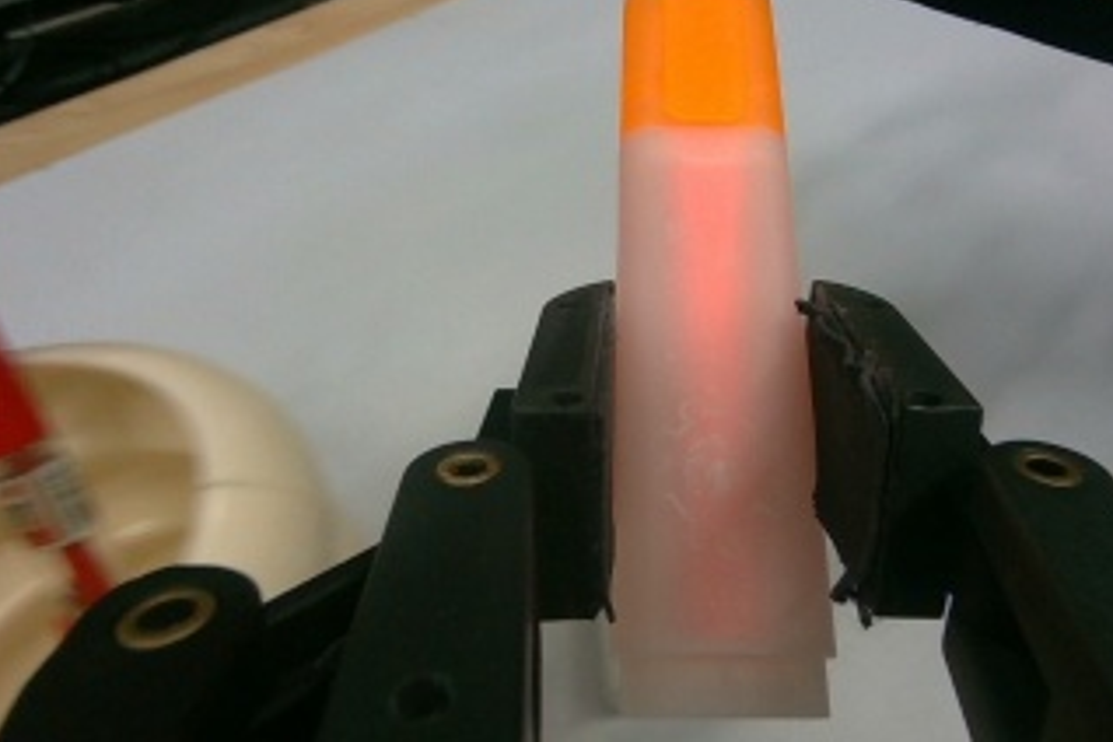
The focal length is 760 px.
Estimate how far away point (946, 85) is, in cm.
38.1
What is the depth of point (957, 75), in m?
0.39
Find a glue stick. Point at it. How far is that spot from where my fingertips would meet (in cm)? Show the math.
Where the fingertips would meet: at (705, 373), depth ≈ 11.4 cm
Glue stick: at (719, 642), depth ≈ 7.9 cm
Ahead = object depth - fingertip depth = 7.9 - 11.4 = -3.5 cm
Right of the fingertips ≈ -0.1 cm
Down from the fingertips ≈ 2.6 cm
Distance = sqrt(ahead^2 + right^2 + down^2) = sqrt((-3.5)^2 + (-0.1)^2 + 2.6^2) = 4.4 cm
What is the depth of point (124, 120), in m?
0.41
